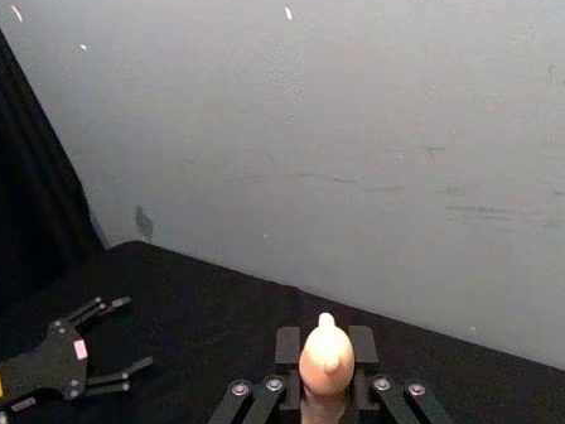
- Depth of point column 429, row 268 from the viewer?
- 0.515 m
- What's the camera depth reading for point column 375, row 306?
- 0.600 m
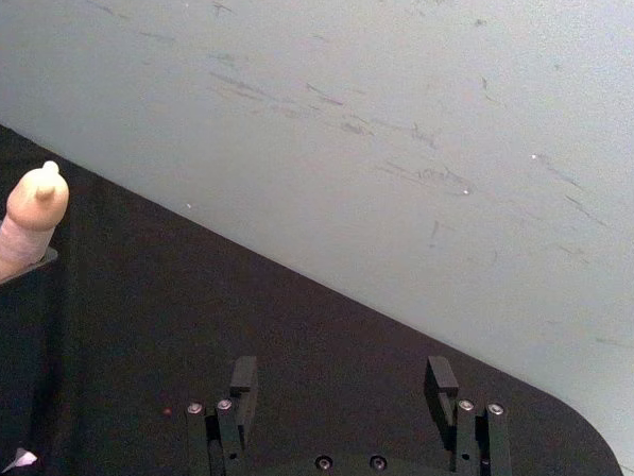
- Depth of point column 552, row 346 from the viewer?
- 0.406 m
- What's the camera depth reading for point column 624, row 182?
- 0.340 m
